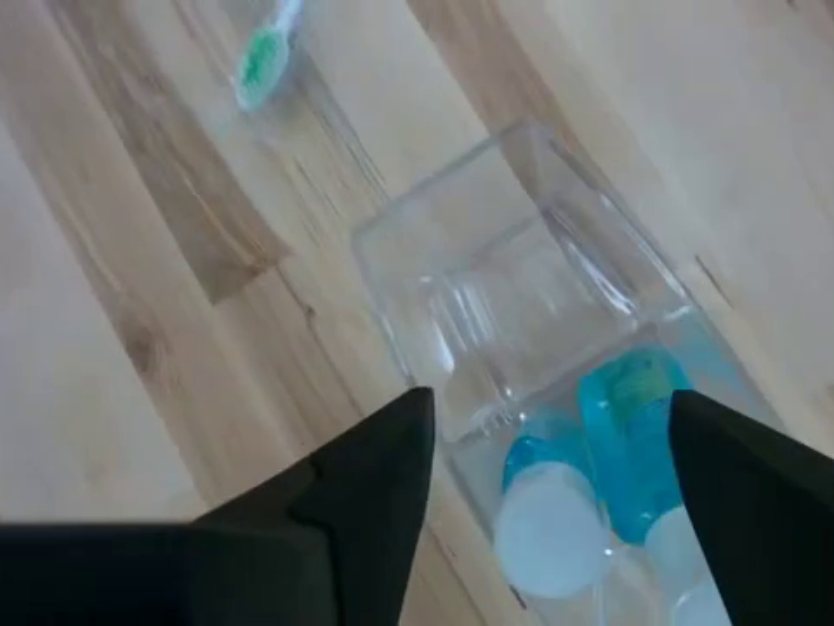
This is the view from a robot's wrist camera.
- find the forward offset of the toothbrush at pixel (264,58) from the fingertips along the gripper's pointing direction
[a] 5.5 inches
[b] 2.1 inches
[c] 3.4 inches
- a
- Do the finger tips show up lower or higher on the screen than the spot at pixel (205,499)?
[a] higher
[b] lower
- a
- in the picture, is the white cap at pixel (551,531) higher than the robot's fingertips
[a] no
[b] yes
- a
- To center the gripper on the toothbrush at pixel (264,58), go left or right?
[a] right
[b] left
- b
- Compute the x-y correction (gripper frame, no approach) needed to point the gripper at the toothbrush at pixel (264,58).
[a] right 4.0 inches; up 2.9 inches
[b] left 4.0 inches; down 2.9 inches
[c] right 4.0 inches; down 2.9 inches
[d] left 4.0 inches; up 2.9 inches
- d
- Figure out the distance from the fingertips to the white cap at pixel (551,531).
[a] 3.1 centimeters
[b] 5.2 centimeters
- a
